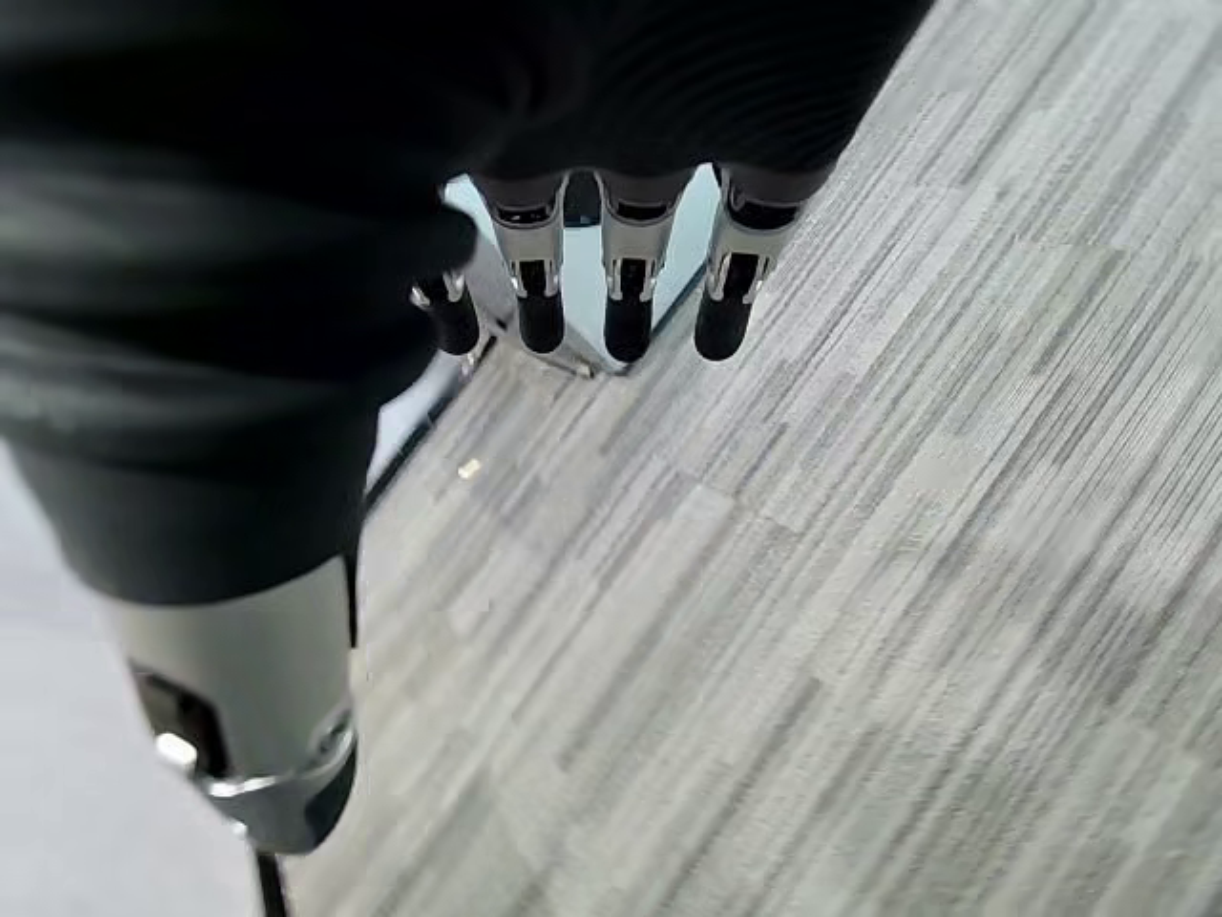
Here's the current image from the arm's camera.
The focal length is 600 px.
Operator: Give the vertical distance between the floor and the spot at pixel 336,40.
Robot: around 646 millimetres
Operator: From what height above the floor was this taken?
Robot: around 649 millimetres
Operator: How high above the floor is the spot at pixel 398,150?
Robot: around 638 millimetres
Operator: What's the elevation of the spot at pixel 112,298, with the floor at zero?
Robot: around 649 millimetres
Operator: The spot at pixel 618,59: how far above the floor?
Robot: around 623 millimetres
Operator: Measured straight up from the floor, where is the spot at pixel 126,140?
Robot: around 653 millimetres
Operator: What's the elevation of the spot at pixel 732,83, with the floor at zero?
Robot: around 611 millimetres
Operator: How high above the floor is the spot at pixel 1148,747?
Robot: around 0 millimetres
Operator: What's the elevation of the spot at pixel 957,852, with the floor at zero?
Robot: around 0 millimetres
